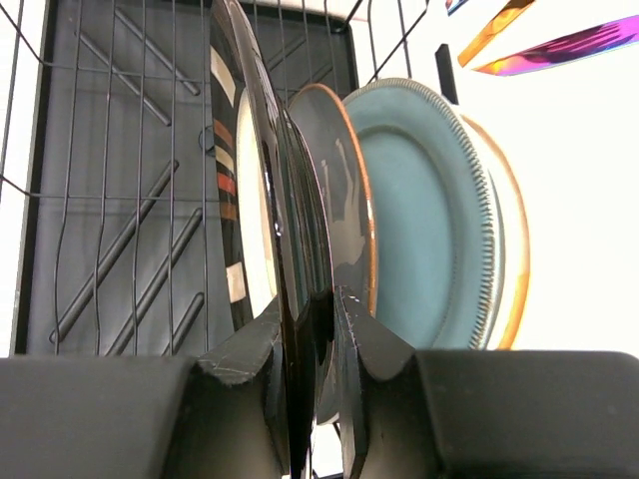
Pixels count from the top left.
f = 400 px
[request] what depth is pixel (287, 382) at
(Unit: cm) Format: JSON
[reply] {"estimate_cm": 9.5}
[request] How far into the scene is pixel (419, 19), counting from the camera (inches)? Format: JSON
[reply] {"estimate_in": 12.1}
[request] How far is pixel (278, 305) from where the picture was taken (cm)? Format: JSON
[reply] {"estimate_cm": 11.3}
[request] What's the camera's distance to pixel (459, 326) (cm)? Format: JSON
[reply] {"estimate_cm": 18.6}
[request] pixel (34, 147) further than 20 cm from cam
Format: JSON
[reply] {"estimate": true}
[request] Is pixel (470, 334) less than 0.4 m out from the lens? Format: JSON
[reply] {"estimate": true}
